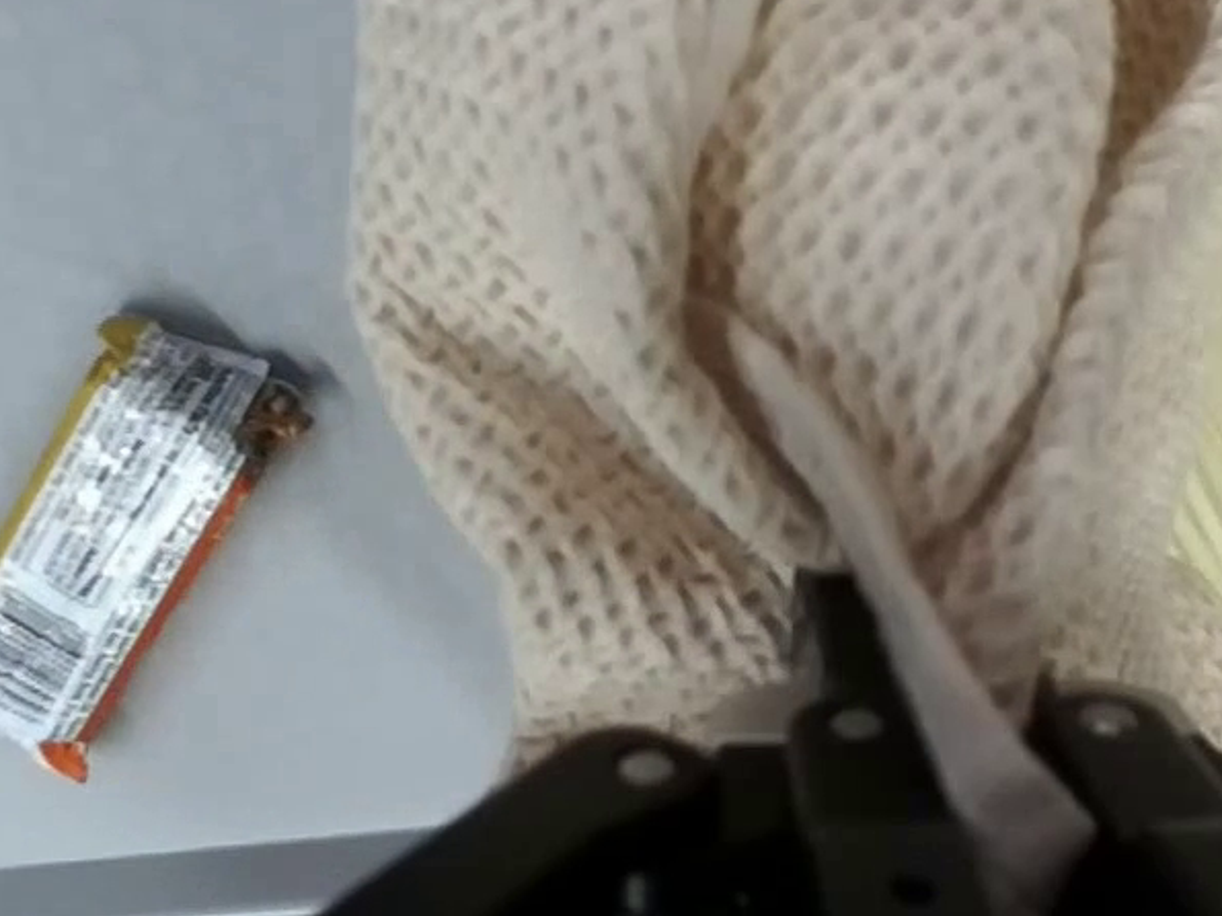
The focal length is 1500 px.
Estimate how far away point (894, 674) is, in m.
0.13
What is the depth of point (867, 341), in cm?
14.4
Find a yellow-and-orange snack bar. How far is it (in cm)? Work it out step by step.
Location: (101, 547)
Edges: (19, 503), (186, 591)
Span in pixels = √((186 - 19)² + (591 - 503)²) = 189 px
Real span ≈ 4.1 cm
Distance = focal length · real span / span in pixels = 1500 · 4.1 / 189 = 32.5 cm
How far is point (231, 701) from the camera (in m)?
0.38
